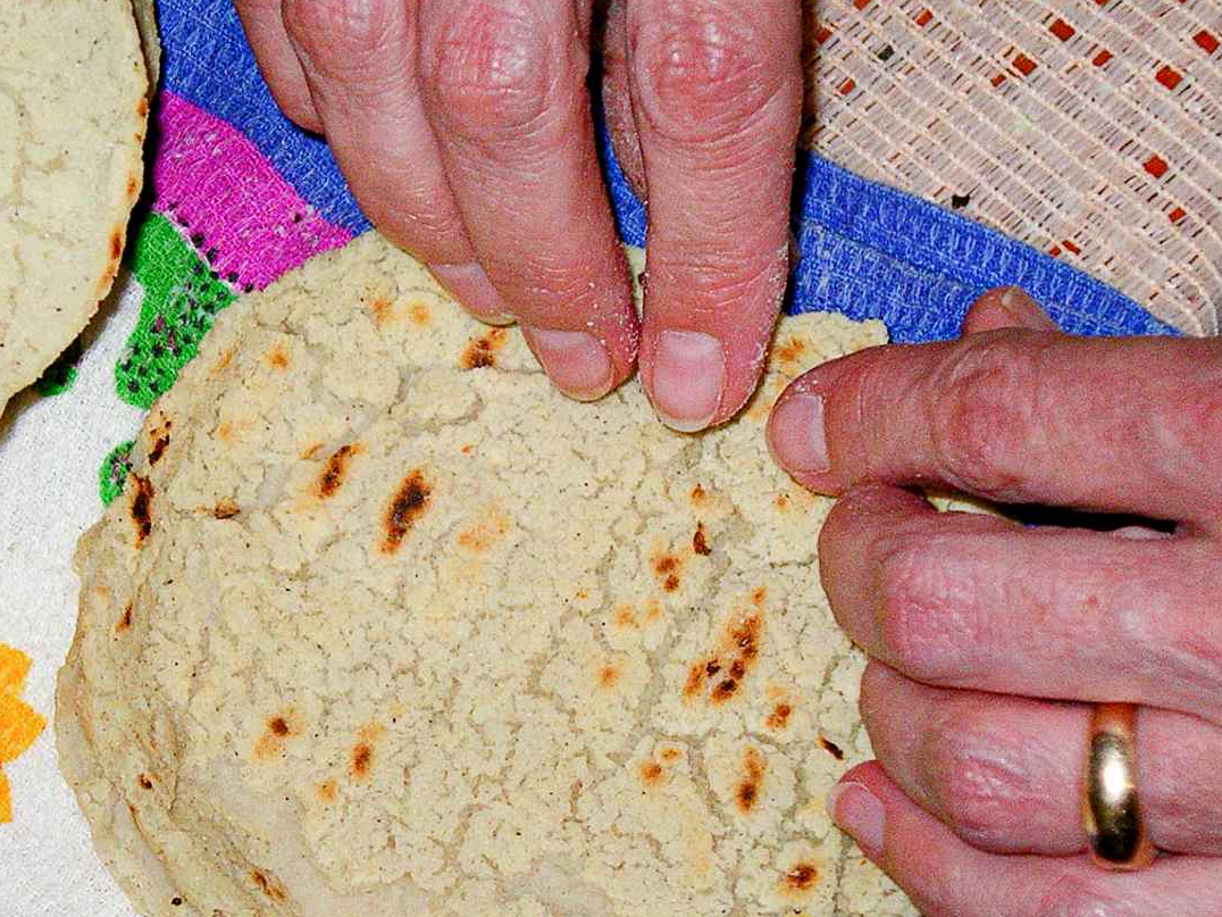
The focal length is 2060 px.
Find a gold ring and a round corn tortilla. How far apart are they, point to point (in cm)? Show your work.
Gold ring: at (1114, 789), depth ≈ 23.1 cm
Round corn tortilla: at (471, 715), depth ≈ 26.5 cm
Offset across the image ≈ 7.2 cm
Depth offset = 26.5 - 23.1 = 3.4 cm
Distance = √(offset across the image² + depth offset²) = √(7.2² + 3.4²) = 8.0 cm
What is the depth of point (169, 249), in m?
0.30
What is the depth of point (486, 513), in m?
0.27
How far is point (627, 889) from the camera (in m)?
0.26
